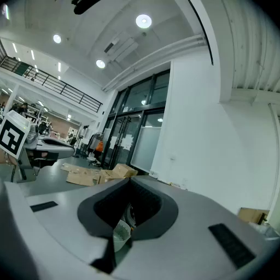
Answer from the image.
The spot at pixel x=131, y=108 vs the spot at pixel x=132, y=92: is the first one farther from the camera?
No

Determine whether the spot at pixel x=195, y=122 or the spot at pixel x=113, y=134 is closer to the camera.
The spot at pixel x=195, y=122

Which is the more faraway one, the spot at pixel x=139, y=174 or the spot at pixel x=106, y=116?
The spot at pixel x=106, y=116

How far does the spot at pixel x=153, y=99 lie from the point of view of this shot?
~2.74 m

